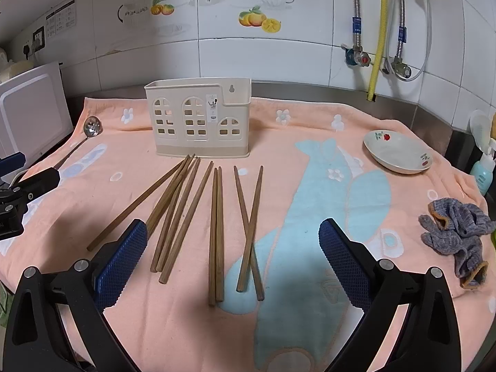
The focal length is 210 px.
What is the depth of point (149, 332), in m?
0.142
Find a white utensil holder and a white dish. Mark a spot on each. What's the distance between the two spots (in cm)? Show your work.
White utensil holder: pixel (200, 116), depth ≈ 36.6 cm
White dish: pixel (397, 151), depth ≈ 39.7 cm
Offset in the image plane ≈ 45.8 cm
Depth offset = 39.7 - 36.6 = 3.1 cm
Total distance = sqrt(offset in the image plane^2 + depth offset^2) = sqrt(45.8^2 + 3.1^2) = 45.9 cm
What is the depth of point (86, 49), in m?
0.473
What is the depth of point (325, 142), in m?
0.461
